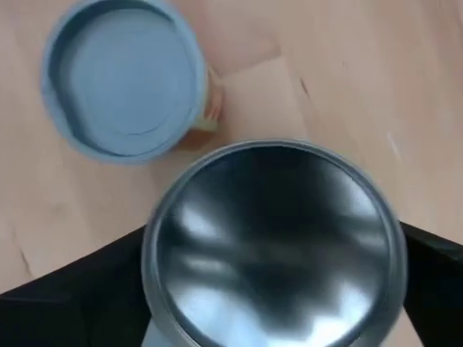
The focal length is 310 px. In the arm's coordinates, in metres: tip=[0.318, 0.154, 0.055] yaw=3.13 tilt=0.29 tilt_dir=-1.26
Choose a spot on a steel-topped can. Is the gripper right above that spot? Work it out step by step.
Steel-topped can: at (275, 240)
Going straight down, the gripper lands at: (279, 228)
Gap right in the picture ~ -0.001 m
Gap up in the picture ~ 0.003 m
Picture right, in the arm's axes = (cos(yaw), sin(yaw)) = (cos(3.13), sin(3.13)) = (-1.000, 0.012)
Picture up, in the arm's axes = (-sin(yaw), cos(yaw)) = (-0.012, -1.000)
Move = gap right * picture right + gap up * picture up = -0.001 * (-1.000, 0.012) + 0.003 * (-0.012, -1.000) = (0.001, -0.003) m
Goal = tip + move = (0.318, 0.154) + (0.001, -0.003) = (0.319, 0.151) m
Length of the move = sqrt(0.001**2 + (-0.003)**2) = 0.003 m
Lined up (within 0.02 m)? 0.003 < 0.02, so yes
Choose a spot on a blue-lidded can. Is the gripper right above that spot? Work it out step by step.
Blue-lidded can: at (125, 78)
Going straight down, the gripper lands at: (279, 228)
Gap right in the picture ~ -0.064 m
Gap up in the picture ~ 0.056 m
Picture right, in the arm's axes = (cos(yaw), sin(yaw)) = (cos(3.13), sin(3.13)) = (-1.000, 0.012)
Picture up, in the arm's axes = (-sin(yaw), cos(yaw)) = (-0.012, -1.000)
Move = gap right * picture right + gap up * picture up = -0.064 * (-1.000, 0.012) + 0.056 * (-0.012, -1.000) = (0.063, -0.057) m
Goal = tip + move = (0.318, 0.154) + (0.063, -0.057) = (0.381, 0.097) m
Length of the move = sqrt(0.063**2 + (-0.057)**2) = 0.085 m
Lined up (within 0.02 m)? 0.085 >= 0.02, so no
